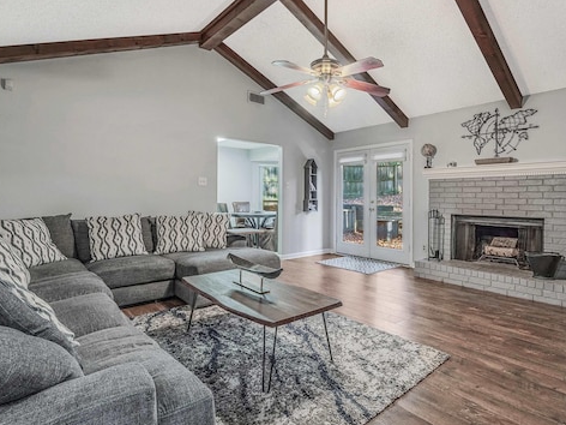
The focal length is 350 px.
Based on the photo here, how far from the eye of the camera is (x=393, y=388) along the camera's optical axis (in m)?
2.13

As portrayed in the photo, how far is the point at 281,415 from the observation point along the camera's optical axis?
6.25 ft

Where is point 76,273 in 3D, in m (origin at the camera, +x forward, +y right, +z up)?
(3.28, -1.83, -0.54)

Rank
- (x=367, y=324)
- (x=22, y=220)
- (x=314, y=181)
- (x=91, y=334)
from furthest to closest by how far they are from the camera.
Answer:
(x=314, y=181), (x=22, y=220), (x=367, y=324), (x=91, y=334)

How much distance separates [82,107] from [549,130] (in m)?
5.79

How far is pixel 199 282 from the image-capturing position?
2.96 meters

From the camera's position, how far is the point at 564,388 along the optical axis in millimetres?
2085

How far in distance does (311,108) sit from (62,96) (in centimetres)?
381

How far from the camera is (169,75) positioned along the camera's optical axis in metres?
5.05

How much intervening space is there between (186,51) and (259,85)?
1.30 metres

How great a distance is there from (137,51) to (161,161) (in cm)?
147

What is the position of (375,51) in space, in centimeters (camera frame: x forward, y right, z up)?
(444, 122, 210)

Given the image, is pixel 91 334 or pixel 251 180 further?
pixel 251 180

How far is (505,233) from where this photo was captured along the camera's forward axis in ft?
15.5

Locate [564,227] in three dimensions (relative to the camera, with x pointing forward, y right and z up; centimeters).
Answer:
(401, 341, -18)

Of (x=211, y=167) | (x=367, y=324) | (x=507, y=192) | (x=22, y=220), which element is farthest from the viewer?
(x=211, y=167)

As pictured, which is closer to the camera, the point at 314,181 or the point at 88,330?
the point at 88,330

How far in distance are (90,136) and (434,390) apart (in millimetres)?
4614

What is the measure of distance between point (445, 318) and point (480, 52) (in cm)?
303

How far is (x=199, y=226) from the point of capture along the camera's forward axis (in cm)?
475

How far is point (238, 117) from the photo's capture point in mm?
5780

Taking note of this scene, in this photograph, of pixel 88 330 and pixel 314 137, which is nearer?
pixel 88 330

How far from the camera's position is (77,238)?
13.4 ft
